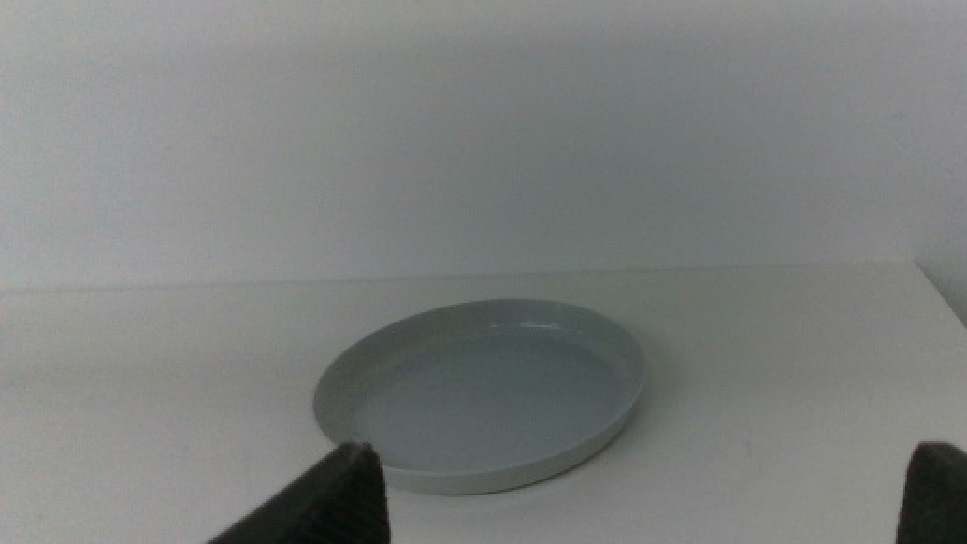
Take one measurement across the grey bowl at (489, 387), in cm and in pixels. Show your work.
Actual size ≈ 18.2 cm
Edge pixels: (317, 420), (643, 374)
Apparent size = sqrt((643 - 317)^2 + (420 - 374)^2) = 329 px
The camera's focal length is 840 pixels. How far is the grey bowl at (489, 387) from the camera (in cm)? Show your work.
Distance from the camera = focal length * actual size / apparent size = 840 * 18.2 / 329 = 46.5 cm
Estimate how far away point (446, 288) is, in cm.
65.7
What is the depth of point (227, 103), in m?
0.618
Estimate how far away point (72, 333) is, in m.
0.601
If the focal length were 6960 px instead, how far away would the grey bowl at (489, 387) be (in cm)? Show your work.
Distance from the camera = focal length * actual size / apparent size = 6960 * 18.2 / 329 = 385.0 cm
